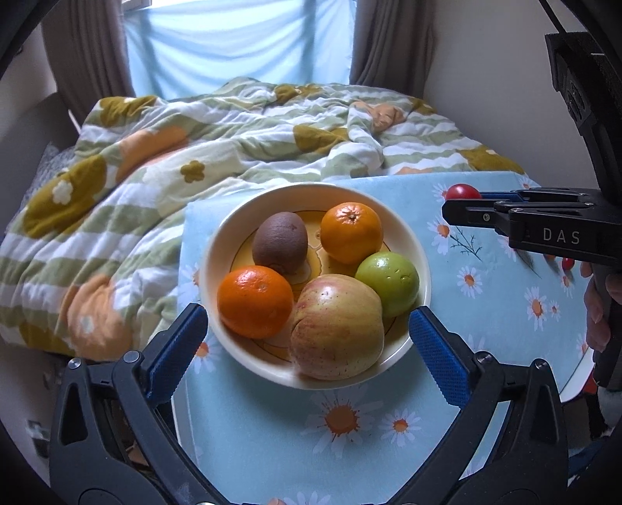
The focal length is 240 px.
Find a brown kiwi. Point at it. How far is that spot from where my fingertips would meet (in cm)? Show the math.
Where the fingertips would meet: at (308, 300), depth ≈ 13.1 cm
Brown kiwi: at (280, 241), depth ≈ 19.9 cm
Forward = object depth - fingertip depth = 19.9 - 13.1 = 6.8 cm
Right of the fingertips ≈ -2.4 cm
Down from the fingertips ≈ -3.2 cm
Straight-line distance = √(forward² + right² + down²) = √(6.8² + (-2.4)² + (-3.2)²) = 7.9 cm
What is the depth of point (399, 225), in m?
0.227
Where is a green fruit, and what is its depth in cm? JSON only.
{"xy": [389, 281], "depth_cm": 16.4}
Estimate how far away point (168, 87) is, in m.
1.013
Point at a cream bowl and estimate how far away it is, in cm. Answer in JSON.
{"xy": [217, 248], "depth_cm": 20.7}
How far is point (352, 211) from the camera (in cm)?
20.4
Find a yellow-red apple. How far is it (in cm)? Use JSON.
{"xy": [337, 327], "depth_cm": 12.2}
